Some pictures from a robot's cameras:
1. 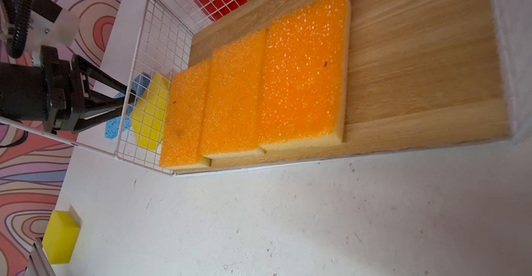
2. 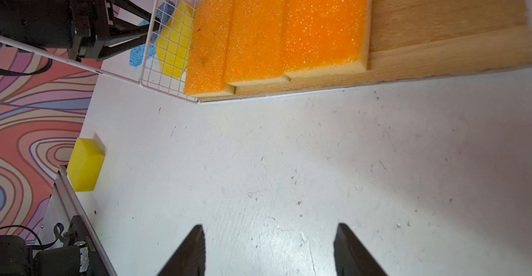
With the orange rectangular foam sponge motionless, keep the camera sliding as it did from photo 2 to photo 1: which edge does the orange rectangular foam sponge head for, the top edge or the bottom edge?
The bottom edge.

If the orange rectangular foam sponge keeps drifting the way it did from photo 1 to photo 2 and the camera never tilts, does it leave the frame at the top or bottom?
Top.

